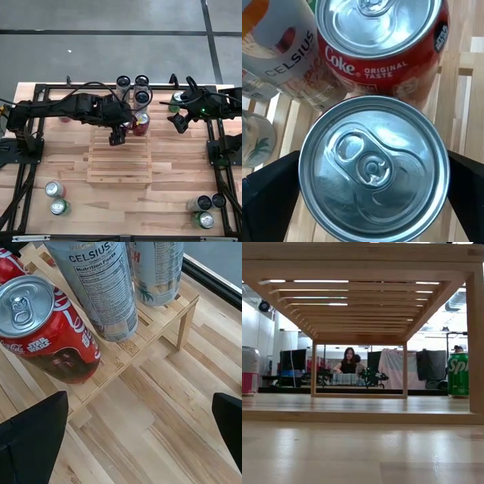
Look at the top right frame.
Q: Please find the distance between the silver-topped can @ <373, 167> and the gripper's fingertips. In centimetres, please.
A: 2.8 cm
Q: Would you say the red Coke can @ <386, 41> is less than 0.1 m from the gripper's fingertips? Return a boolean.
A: true
